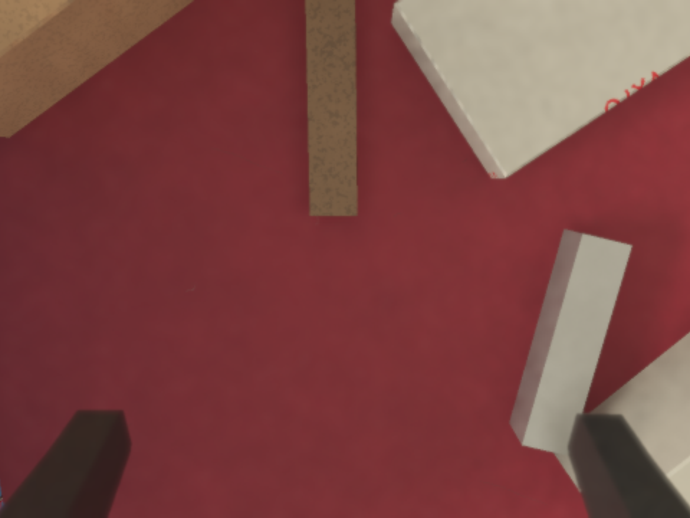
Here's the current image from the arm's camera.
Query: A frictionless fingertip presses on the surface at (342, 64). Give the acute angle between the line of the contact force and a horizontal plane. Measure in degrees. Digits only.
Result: 90
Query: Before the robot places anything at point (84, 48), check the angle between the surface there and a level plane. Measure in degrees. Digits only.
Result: 90
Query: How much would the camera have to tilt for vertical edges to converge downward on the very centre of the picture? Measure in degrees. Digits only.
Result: 8
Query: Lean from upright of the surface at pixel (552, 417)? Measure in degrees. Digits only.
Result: 90
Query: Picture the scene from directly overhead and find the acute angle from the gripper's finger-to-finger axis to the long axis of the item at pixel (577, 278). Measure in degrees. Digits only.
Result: 77
